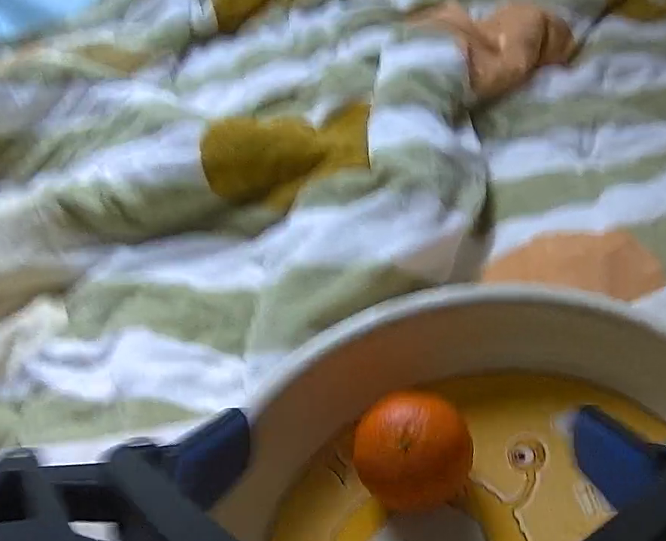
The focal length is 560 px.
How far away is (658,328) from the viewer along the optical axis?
0.157 metres

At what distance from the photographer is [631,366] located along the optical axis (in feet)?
0.542

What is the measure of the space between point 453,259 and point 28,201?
0.418 metres

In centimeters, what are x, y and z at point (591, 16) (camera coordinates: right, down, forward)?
(36.6, -38.0, 69.9)

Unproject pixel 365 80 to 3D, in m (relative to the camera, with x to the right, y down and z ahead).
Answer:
(0.033, -0.217, 0.615)

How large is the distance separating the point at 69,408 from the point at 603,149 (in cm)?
56.8

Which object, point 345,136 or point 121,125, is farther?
point 121,125

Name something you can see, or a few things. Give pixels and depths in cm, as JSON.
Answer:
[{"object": "cream bowl", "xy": [486, 323], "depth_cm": 17.8}, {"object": "small orange mandarin", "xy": [412, 448], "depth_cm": 14.8}]

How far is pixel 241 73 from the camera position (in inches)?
27.77

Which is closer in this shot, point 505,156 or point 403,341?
point 403,341

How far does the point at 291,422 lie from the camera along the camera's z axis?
166 millimetres

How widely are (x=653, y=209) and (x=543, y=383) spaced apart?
323 millimetres

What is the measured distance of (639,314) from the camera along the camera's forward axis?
16.1cm

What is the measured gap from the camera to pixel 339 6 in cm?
75.9

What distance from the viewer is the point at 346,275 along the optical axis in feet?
1.272

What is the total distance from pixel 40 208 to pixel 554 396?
0.502 m

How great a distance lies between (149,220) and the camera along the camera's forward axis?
1.692 ft

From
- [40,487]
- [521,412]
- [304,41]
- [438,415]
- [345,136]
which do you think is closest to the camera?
[40,487]
